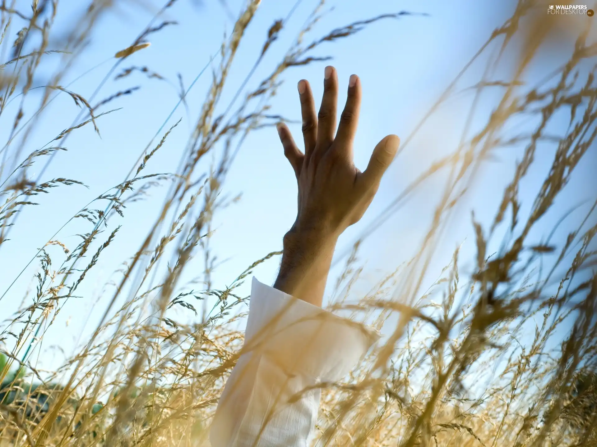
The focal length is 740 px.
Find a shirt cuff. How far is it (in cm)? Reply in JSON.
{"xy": [303, 334], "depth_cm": 80.6}
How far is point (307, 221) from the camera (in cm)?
96.9
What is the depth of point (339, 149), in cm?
102.3
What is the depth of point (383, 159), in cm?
97.6
